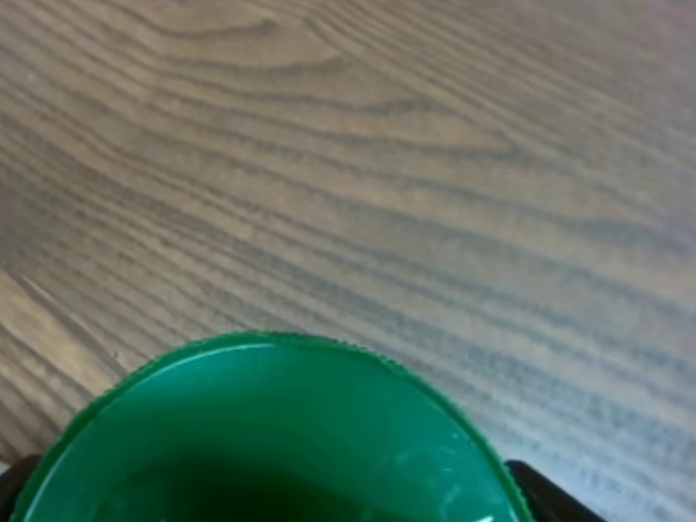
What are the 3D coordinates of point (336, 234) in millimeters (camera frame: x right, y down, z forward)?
(-4, -8, 180)

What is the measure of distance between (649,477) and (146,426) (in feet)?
0.44

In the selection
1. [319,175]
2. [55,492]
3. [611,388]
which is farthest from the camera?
[319,175]

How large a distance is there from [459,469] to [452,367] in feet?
0.31

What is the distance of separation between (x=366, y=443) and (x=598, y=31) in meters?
0.19

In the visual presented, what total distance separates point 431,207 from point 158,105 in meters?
0.10

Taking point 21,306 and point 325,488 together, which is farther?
point 21,306

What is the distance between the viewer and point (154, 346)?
16.6 cm

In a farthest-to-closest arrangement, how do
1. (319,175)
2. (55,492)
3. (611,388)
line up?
(319,175) > (611,388) > (55,492)

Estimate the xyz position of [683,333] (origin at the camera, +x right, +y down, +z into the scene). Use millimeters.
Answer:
(88, 19, 172)

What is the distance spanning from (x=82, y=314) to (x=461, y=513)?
132 mm

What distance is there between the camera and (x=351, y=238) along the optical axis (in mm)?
180

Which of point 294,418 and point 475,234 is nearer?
point 294,418

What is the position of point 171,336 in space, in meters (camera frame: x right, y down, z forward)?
(-0.049, 0.021, 0.167)

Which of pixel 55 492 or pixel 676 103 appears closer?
pixel 55 492

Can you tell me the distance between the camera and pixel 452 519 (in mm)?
71

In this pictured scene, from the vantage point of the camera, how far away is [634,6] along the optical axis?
217mm

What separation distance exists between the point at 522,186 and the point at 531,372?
56mm

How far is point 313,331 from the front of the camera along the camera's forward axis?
0.553ft

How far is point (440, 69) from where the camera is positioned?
20.5 cm

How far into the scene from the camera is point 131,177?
0.19 meters

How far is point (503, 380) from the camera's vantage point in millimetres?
165

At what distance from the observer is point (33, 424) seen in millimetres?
156
